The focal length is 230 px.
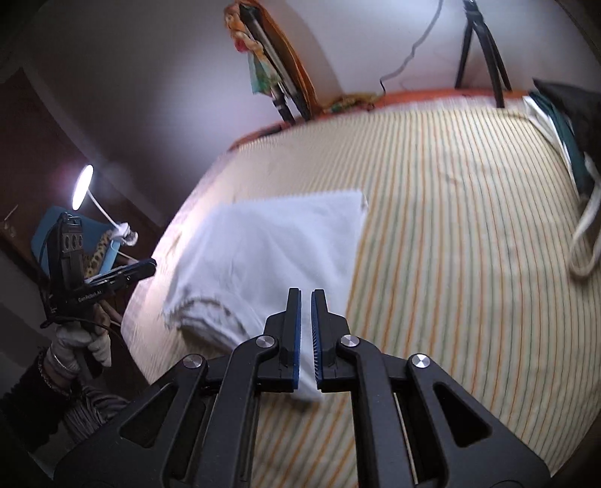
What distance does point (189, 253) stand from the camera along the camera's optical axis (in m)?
0.31

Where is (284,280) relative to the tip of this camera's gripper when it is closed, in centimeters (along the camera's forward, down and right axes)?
(8.2, 0.2, -1.5)

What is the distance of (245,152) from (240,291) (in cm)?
41.4

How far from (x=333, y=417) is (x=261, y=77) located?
1.857 feet

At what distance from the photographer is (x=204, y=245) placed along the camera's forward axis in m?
0.30

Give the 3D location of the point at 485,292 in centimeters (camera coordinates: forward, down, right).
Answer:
(13.5, 4.2, 14.4)

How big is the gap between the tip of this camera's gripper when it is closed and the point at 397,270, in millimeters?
101

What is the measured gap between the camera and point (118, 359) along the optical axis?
39.70 inches

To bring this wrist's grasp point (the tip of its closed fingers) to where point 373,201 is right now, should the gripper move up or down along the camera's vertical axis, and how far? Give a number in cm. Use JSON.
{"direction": "up", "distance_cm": 7.9}

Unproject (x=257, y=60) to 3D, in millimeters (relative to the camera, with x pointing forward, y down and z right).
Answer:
(370, -371, -89)

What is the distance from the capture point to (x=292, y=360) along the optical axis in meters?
0.07

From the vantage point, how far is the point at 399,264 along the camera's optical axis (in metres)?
0.19

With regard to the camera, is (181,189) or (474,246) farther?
(181,189)

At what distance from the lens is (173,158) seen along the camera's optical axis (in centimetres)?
91.8

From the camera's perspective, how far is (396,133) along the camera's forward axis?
29.9 cm

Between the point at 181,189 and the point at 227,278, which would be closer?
the point at 227,278

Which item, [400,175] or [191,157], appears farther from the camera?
[191,157]

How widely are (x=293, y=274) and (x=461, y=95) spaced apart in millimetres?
442

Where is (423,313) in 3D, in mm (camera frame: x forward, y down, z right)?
(155, 57, 95)

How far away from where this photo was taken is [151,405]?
4.2 centimetres

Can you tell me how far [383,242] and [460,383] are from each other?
5.66 inches

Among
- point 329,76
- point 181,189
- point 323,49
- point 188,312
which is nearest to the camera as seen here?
point 188,312

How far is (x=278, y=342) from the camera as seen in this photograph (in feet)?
0.25

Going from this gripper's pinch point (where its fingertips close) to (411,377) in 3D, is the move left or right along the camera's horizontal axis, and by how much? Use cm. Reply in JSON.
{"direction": "right", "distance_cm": 3.4}

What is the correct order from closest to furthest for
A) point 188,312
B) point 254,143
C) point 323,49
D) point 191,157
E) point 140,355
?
point 188,312, point 140,355, point 323,49, point 254,143, point 191,157

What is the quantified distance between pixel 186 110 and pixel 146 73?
0.747 ft

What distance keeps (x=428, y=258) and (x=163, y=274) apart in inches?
17.00
